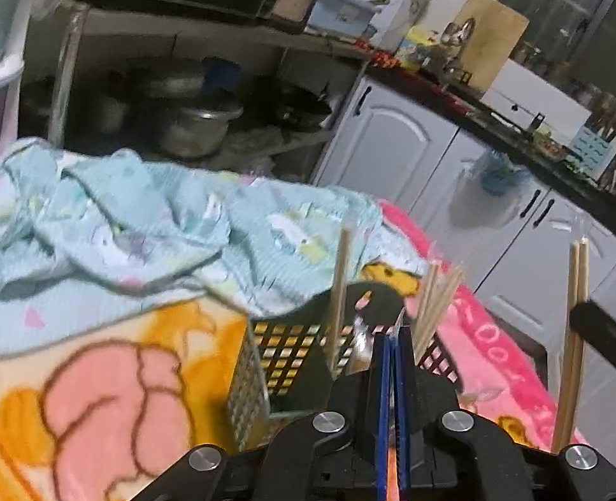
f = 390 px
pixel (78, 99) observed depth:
79 centimetres
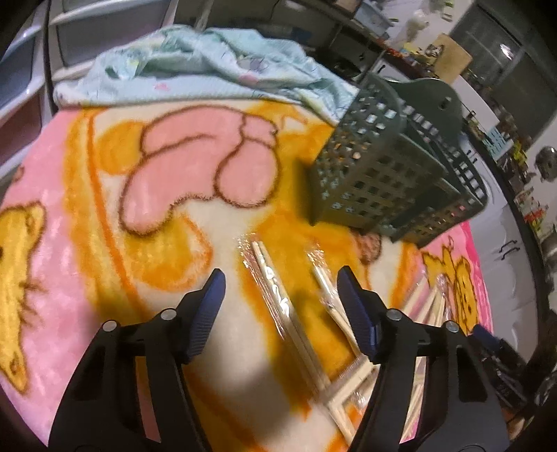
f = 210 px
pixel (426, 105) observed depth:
14 centimetres
